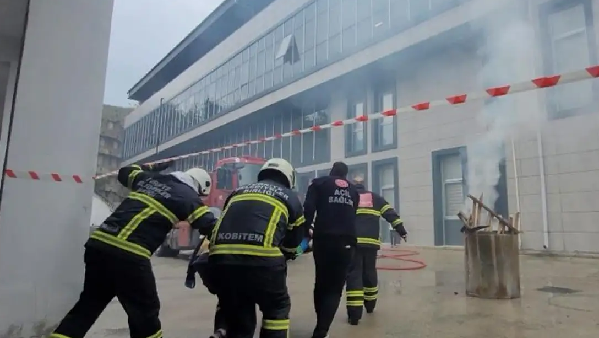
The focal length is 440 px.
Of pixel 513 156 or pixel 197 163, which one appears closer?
pixel 513 156

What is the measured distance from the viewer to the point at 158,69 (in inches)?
1294

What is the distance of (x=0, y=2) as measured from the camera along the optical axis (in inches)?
201

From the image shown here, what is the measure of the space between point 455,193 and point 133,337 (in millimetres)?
10266

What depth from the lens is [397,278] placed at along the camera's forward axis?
7128mm

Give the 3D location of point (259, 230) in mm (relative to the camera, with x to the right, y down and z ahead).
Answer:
(-236, 363, 2605)

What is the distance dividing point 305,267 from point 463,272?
320 cm

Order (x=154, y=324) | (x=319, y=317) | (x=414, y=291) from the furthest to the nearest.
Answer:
(x=414, y=291), (x=319, y=317), (x=154, y=324)

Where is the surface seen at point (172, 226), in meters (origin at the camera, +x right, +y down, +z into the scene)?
(-0.83, 0.38, 2.90)

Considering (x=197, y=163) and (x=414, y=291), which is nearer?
(x=414, y=291)

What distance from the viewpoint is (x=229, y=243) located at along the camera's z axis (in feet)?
8.51

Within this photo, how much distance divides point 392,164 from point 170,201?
11.3 meters

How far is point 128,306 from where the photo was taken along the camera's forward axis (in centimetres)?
263

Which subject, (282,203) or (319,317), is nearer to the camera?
(282,203)

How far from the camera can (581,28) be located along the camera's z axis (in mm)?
8924

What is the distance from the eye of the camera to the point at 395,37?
1270 cm

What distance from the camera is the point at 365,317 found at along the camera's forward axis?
14.3 ft

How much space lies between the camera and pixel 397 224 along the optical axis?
15.5 ft

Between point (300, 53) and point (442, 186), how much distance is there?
8.09 metres

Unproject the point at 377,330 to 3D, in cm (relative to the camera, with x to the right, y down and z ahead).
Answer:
(67, 139, 382)

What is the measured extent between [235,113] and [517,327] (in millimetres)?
17816

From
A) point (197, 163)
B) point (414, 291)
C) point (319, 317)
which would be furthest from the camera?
point (197, 163)

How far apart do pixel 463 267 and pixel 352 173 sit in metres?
7.32
